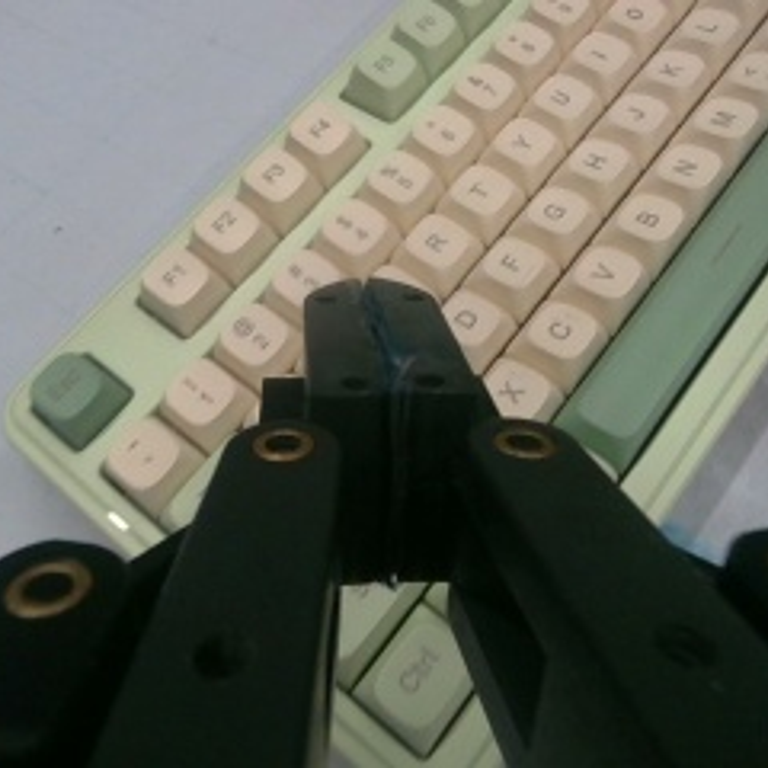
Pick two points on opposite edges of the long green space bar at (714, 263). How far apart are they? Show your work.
Actual size ≈ 1.7 cm
Opposite edges: (688, 244), (750, 290)
Apparent size = √((750 - 688)² + (290 - 244)²) = 77 px
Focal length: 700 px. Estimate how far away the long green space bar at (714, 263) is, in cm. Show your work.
Depth = focal length × actual size / apparent size = 700 × 1.7 / 77 = 15.5 cm
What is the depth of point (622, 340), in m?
0.156
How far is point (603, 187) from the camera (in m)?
0.173
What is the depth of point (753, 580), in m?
0.061
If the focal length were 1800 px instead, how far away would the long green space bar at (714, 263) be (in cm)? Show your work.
Depth = focal length × actual size / apparent size = 1800 × 1.7 / 77 = 39.7 cm
